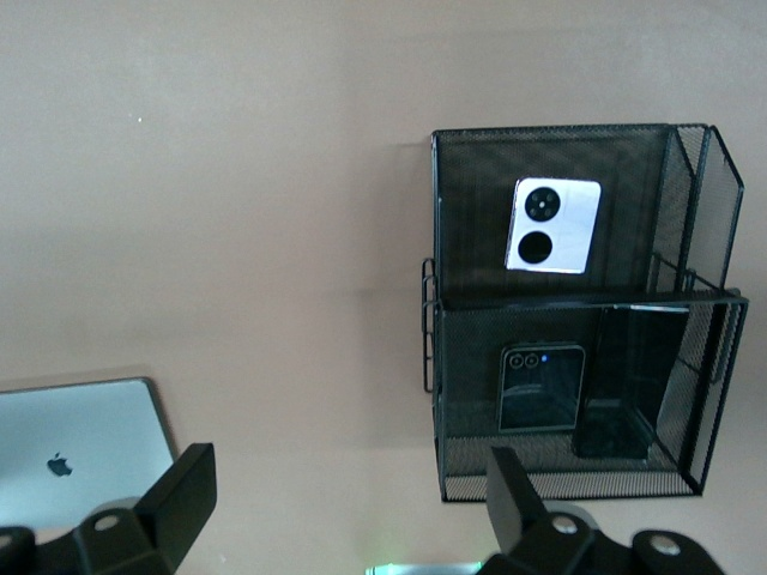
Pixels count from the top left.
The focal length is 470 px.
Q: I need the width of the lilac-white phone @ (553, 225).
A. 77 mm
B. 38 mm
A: A. 77 mm
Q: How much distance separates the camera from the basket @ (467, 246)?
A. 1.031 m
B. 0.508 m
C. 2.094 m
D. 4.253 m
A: B. 0.508 m
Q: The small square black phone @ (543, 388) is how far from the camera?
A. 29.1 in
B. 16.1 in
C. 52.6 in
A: B. 16.1 in
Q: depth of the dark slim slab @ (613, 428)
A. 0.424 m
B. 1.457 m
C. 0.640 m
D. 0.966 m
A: A. 0.424 m
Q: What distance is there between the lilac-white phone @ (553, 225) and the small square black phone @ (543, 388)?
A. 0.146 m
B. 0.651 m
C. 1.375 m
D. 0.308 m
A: A. 0.146 m
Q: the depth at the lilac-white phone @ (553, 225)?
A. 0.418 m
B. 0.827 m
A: A. 0.418 m
